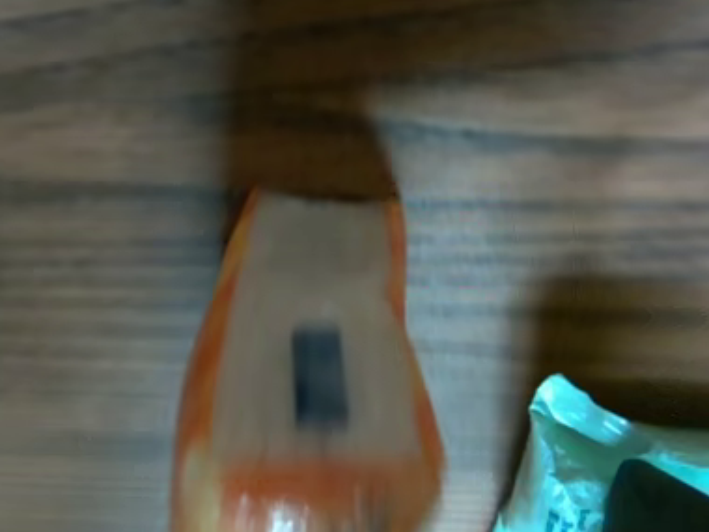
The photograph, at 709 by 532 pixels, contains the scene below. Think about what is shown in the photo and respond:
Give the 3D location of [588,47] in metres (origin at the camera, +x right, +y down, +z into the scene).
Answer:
(0.030, -0.028, 0.083)

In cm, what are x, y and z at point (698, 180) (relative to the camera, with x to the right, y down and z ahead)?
(4.9, -1.2, 9.5)

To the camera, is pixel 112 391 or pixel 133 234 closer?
pixel 133 234

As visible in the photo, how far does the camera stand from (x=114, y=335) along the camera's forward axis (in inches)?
4.29

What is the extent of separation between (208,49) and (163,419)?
77 mm

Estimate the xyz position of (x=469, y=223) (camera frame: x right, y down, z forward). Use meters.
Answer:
(0.017, -0.007, 0.098)

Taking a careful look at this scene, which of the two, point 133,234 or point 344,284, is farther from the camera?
point 133,234

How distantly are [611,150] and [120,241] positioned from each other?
0.250 feet

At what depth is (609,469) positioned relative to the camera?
10.9cm

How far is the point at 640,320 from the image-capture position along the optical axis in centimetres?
11.0

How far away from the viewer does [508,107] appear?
8.7 cm

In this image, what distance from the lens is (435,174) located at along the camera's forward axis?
0.305 ft

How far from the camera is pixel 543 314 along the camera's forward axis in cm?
10.9

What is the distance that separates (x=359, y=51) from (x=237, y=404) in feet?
0.162

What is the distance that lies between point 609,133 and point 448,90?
24 mm

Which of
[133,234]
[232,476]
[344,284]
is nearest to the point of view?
[232,476]

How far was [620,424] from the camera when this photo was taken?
117 mm

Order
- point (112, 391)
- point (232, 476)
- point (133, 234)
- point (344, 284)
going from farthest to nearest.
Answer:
point (112, 391) > point (133, 234) > point (344, 284) > point (232, 476)

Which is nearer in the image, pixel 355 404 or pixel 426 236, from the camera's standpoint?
pixel 355 404

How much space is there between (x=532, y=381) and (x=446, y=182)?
4.6 cm

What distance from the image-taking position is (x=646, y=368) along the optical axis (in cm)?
11.7

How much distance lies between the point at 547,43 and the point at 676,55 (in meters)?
0.017

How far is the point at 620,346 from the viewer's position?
4.46 inches
